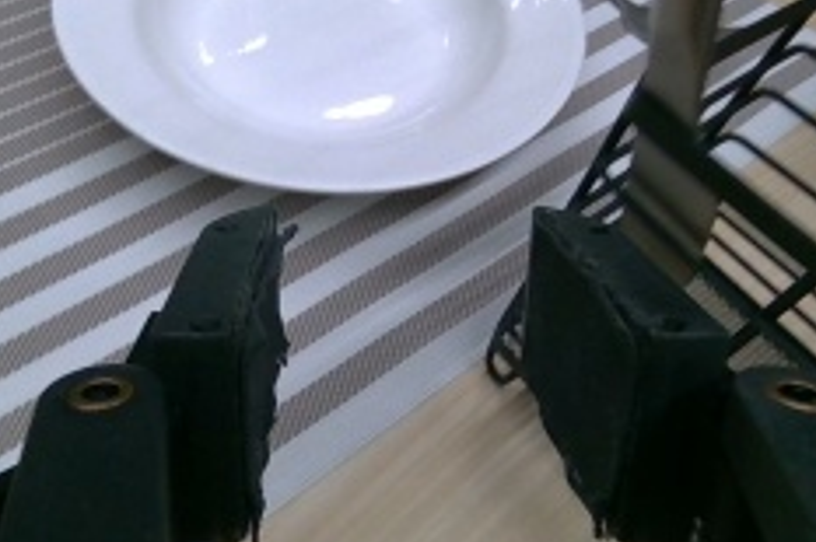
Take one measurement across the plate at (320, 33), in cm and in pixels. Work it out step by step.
Physical span: about 20.5 cm
Edges: (54, 20), (579, 20)
Span in pixels = 579 - 54 = 525 px
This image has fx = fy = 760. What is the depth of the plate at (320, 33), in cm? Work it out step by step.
Distance from the camera = focal length * physical span / span in pixels = 760 * 20.5 / 525 = 29.7 cm
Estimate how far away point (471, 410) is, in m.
0.243
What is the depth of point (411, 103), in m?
0.309
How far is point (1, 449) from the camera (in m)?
0.223
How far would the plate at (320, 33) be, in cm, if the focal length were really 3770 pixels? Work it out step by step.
Distance from the camera = focal length * physical span / span in pixels = 3770 * 20.5 / 525 = 147.2 cm
